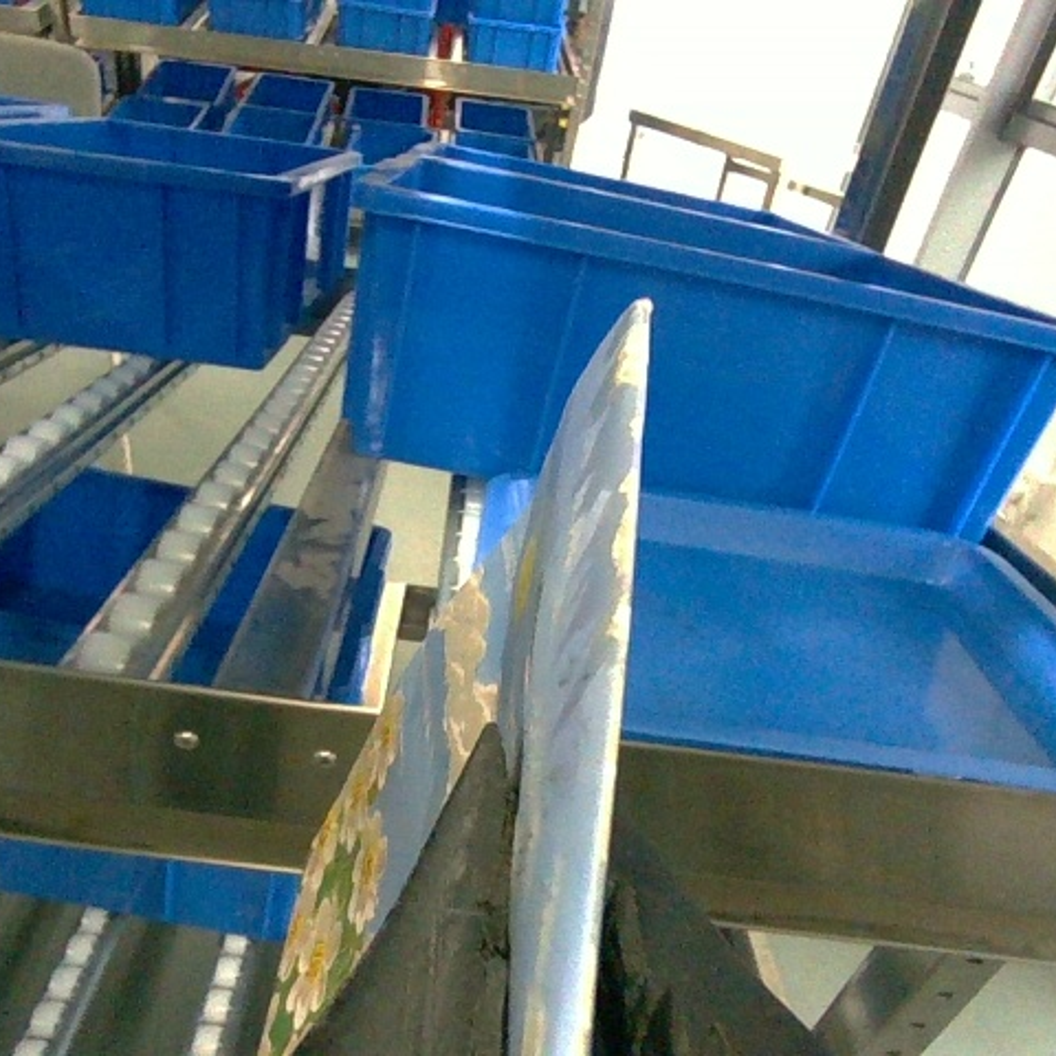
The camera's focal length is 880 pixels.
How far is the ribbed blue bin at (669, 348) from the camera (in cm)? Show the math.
True span ~ 40.2 cm
Edge pixels: (360, 300), (1055, 408)
Span in the image = sqrt((1055 - 360)**2 + (408 - 300)**2) = 703 px
Depth = focal length * true span / span in the image = 880 * 40.2 / 703 = 50.3 cm
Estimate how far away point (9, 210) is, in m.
0.669
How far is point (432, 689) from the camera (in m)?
0.152
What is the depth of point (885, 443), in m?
0.509
